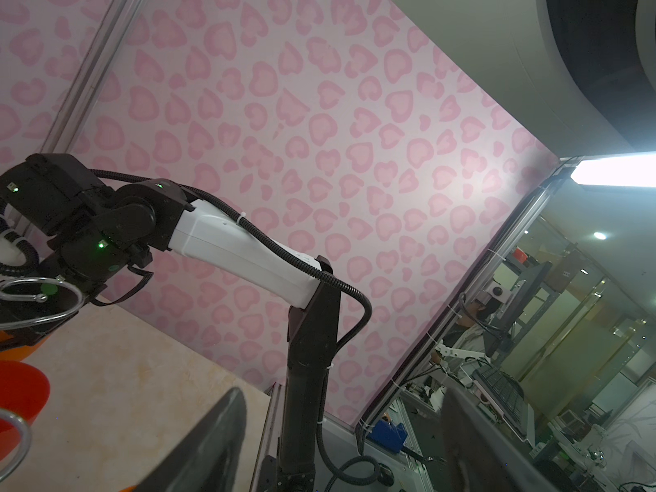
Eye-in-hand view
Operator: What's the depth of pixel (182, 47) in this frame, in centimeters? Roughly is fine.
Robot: ~64 cm
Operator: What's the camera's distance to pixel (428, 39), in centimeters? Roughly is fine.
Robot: ~66 cm
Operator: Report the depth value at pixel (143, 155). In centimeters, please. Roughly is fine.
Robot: ~69 cm
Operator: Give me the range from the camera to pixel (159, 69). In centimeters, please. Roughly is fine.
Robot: ~65 cm
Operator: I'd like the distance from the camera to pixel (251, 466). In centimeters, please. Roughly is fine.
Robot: ~57 cm
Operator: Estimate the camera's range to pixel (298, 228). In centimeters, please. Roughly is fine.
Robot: ~74 cm
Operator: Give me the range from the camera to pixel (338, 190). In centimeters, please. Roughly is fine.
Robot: ~72 cm
